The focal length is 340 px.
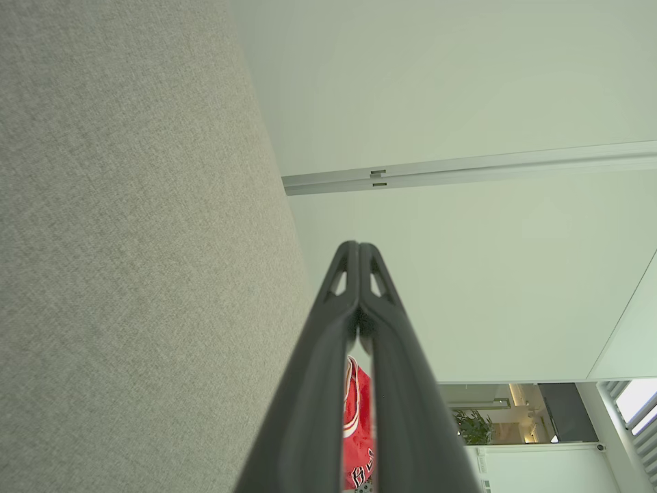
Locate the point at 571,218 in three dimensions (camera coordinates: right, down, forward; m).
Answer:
(0.600, -0.068, 0.779)

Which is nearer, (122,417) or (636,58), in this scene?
(122,417)

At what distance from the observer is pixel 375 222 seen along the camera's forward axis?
0.852 m

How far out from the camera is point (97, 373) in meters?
0.171

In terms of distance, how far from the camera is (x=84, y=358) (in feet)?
0.543

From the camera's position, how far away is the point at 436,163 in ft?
2.376

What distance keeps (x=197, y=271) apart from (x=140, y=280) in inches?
2.00

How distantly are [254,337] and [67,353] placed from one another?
177mm

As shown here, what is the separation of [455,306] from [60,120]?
105.4 centimetres

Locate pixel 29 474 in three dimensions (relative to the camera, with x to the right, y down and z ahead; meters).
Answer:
(-0.128, 0.097, 0.142)

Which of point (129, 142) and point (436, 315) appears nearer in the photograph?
point (129, 142)

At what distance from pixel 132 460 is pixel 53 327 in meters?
0.094

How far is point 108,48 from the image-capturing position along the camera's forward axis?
0.175 meters

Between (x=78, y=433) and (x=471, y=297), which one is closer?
(x=78, y=433)

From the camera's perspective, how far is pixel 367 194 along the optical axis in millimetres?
801

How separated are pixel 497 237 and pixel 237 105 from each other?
29.90 inches

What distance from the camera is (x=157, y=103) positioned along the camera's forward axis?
0.209m

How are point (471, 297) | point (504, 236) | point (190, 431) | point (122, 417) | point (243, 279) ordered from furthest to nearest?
point (471, 297) > point (504, 236) > point (243, 279) > point (190, 431) > point (122, 417)

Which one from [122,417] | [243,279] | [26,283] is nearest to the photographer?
[26,283]

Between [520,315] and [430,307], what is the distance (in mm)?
294

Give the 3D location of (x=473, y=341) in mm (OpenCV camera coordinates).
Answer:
(505, 330, 1144)

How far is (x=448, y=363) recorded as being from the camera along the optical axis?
1.255 metres

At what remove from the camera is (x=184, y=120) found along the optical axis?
0.233m
